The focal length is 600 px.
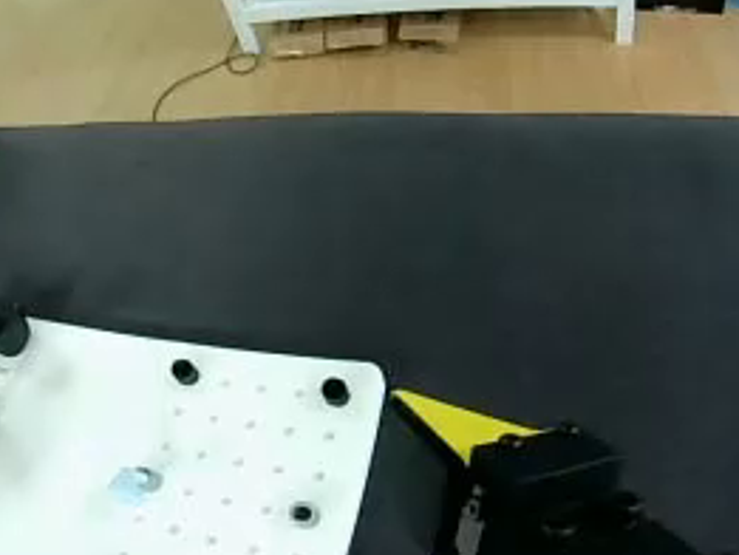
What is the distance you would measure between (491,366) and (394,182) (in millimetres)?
132

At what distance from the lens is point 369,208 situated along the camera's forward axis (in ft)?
1.163

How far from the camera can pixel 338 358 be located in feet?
0.995

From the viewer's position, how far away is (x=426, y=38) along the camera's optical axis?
161.9cm

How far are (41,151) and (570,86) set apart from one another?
1366mm

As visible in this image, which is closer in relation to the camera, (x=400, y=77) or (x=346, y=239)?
(x=346, y=239)

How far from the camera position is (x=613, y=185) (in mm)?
335

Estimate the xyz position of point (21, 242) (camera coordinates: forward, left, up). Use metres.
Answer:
(0.383, 0.251, 0.022)

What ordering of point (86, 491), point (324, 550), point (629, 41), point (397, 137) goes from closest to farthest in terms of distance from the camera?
point (324, 550) < point (86, 491) < point (397, 137) < point (629, 41)

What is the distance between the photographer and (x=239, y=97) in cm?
166.0

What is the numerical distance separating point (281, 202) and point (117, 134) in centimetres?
17.5

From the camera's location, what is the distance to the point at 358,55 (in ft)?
5.473

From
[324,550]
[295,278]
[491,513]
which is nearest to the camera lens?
[491,513]

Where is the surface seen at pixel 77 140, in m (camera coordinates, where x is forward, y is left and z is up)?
(0.443, 0.238, 0.113)

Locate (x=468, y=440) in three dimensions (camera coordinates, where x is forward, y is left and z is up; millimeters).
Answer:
(91, -16, -25)

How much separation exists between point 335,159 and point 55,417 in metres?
0.232

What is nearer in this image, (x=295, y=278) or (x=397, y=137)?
(x=295, y=278)

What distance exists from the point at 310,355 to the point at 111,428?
0.362ft

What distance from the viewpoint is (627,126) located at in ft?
1.173

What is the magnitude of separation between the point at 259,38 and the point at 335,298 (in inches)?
65.85

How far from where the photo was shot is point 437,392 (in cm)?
28.5

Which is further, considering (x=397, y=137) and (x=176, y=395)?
(x=397, y=137)

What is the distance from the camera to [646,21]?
1553 millimetres
